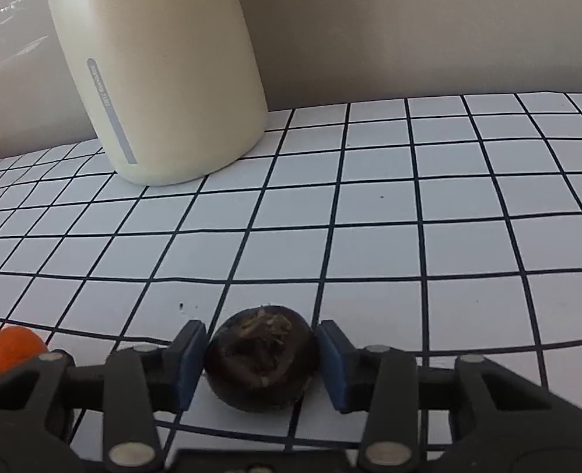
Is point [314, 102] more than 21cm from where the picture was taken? Yes
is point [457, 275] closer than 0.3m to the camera Yes
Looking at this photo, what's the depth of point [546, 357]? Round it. I'd say 0.15m.
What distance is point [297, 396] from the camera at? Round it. It's about 0.13m away.
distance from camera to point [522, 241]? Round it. It's about 0.20m away.
